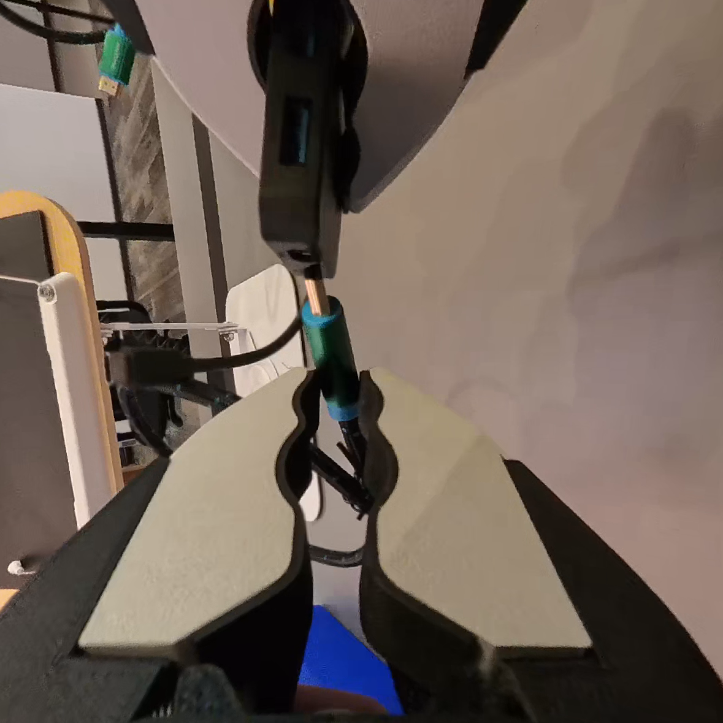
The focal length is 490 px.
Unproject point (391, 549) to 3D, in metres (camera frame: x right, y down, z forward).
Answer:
(0.005, 0.029, 0.073)

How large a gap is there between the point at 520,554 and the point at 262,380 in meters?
0.414

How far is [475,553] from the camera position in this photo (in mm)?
73

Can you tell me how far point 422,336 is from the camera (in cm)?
29.0

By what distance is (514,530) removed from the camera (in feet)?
0.254

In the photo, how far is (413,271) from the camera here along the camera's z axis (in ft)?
0.957

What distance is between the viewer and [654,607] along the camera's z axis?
66 millimetres

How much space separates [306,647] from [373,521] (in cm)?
31.6

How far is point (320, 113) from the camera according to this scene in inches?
4.16

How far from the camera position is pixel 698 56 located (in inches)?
6.81

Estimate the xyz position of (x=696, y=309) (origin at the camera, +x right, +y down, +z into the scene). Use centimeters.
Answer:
(11.3, -1.5, 17.6)

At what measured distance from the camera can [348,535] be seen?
0.384 meters

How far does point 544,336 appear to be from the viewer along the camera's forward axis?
0.224m

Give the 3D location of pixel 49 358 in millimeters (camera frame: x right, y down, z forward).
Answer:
(-216, 1, 333)
